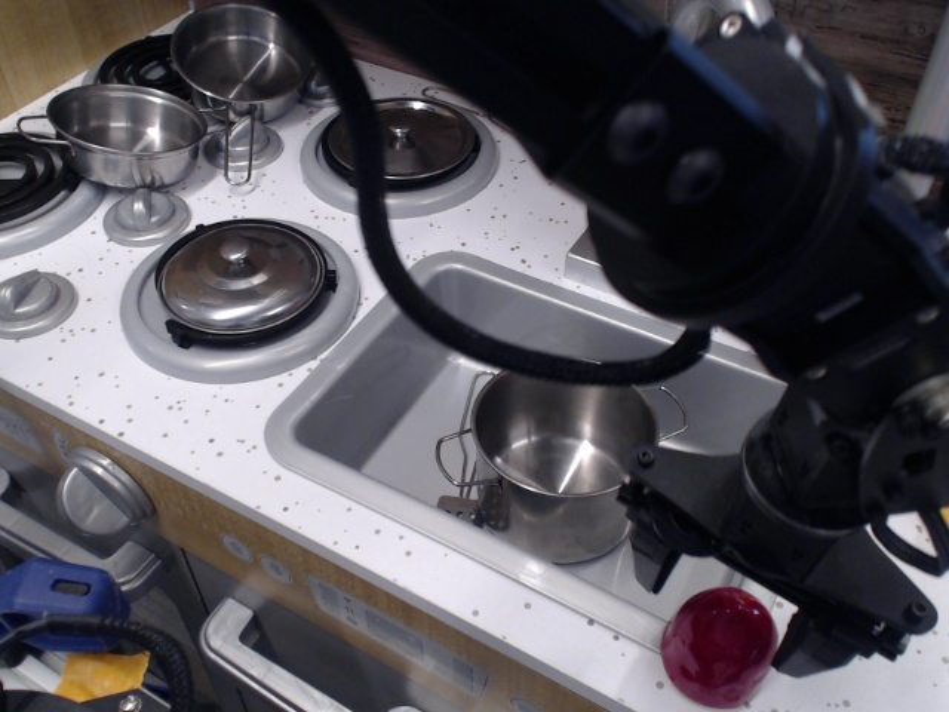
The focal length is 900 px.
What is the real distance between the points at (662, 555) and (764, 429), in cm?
7.4
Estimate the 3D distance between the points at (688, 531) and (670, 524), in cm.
0.8
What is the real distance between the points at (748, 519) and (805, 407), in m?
0.05
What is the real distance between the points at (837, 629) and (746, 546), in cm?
4.0
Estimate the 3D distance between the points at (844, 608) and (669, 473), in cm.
6.8
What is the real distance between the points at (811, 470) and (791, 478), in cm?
1.3
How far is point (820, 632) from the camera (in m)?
0.29
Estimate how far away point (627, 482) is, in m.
0.32
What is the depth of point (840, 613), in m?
0.29
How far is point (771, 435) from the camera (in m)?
0.25
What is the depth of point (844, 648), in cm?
28.3
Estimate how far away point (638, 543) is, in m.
0.31
